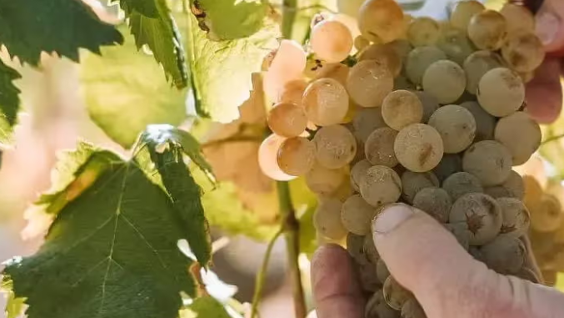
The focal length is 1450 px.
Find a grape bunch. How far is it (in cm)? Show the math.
Location: (415, 134)
Endpoints: (326, 17), (531, 280)
Apparent span = √((531 − 326)² + (280 − 17)²) = 333 px
True span ≈ 12.5 cm
Depth = focal length × true span / apparent span = 1450 × 12.5 / 333 = 54.4 cm
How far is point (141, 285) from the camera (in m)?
0.555
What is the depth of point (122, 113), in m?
0.658
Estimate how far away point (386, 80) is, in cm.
54.3
